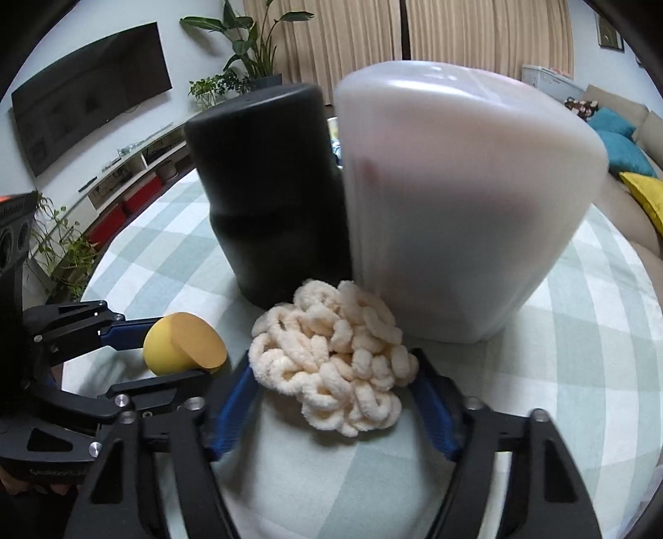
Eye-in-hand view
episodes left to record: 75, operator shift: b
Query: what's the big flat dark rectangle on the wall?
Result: a tv
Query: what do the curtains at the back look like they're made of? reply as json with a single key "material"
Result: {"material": "fabric"}
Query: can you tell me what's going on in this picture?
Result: a black gripper is holding a bundle of chunky cream yarn over a table with a checked cloth, with a black container, a whitish container and a small yellow object nearby in a living room.
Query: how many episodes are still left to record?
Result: 75 episodes
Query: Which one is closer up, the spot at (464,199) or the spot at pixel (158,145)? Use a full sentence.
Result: In the depth comparison of the spot at (464,199) and the spot at pixel (158,145), the closer one is the spot at (464,199).
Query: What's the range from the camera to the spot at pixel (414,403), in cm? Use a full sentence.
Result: In camera coordinates, the spot at pixel (414,403) has a depth of 10.7 cm.
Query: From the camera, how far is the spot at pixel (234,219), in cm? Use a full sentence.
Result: The distance from the camera to the spot at pixel (234,219) is 10.7 cm.
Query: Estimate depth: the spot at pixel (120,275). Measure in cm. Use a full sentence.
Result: The spot at pixel (120,275) sits 19.8 cm from the camera.
